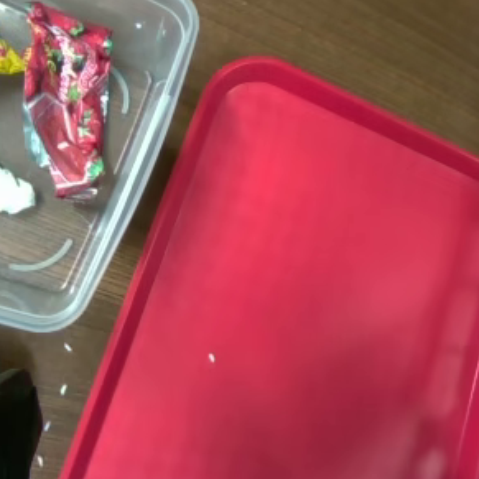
- If an object at the centre and the red wrapper were listed from right to left, would the red wrapper be listed before or after the centre object?
- after
- To keep a napkin apart from the red wrapper, which side of the photo, right or left, should it be placed on?
- right
